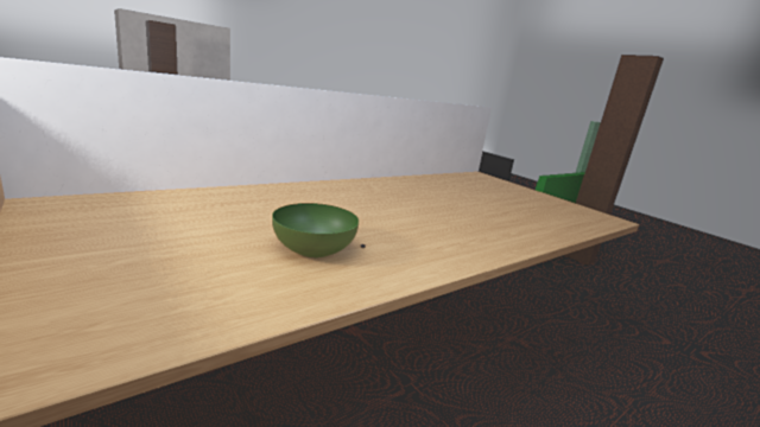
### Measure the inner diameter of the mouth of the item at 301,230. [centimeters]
20.6

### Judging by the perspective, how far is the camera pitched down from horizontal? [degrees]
19

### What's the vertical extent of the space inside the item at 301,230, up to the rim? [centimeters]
8.1

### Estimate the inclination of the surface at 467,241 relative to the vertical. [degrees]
90

